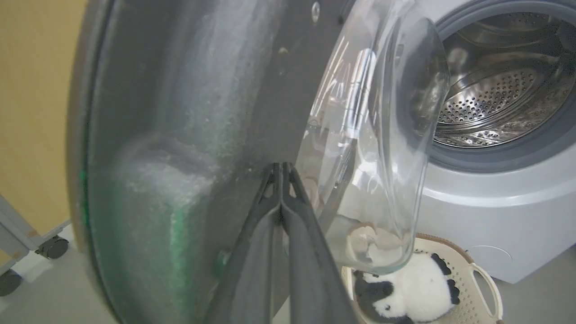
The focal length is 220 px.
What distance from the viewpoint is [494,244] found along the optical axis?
51.8 centimetres

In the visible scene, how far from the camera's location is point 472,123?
2.310 feet

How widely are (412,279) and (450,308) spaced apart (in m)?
0.107

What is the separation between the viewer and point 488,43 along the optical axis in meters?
0.600

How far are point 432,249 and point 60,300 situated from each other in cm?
93.3

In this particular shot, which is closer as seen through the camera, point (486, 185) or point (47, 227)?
point (486, 185)

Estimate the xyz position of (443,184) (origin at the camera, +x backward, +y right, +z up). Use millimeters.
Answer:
(-514, 374, -67)

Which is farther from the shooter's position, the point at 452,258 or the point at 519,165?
the point at 452,258

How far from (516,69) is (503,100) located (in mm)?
92

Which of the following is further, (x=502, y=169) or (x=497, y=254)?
(x=497, y=254)

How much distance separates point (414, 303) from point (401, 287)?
0.122 ft

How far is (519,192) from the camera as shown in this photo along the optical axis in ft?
1.467

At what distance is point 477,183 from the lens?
0.480m

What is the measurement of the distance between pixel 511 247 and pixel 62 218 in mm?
1168

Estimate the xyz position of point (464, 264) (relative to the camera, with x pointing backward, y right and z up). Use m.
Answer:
(-0.487, 0.413, -0.250)

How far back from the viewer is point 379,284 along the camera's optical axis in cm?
49.1

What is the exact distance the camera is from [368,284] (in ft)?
1.652

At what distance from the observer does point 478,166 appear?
0.461 metres

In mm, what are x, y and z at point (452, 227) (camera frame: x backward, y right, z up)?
(-544, 422, -179)

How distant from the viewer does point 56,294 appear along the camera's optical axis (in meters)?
0.518

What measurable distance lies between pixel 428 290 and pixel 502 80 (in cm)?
65.1
